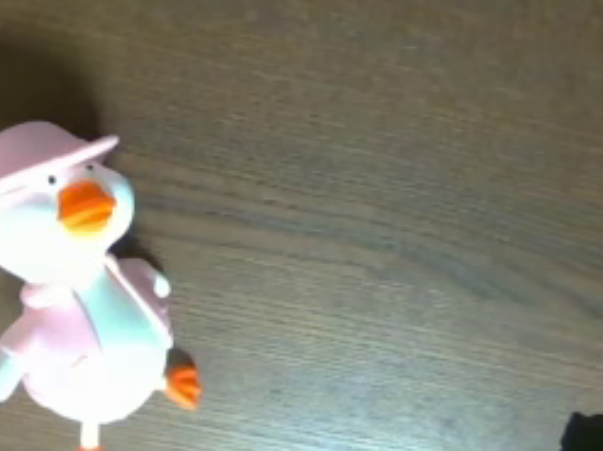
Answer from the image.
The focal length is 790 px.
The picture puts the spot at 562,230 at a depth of 0.335 meters.
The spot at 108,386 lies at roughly 0.259 meters from the camera.
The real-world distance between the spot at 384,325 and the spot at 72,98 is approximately 0.152 meters.
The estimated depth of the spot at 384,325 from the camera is 0.327 meters.
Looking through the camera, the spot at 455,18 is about 0.307 meters away.
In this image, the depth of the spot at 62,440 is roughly 0.309 meters.
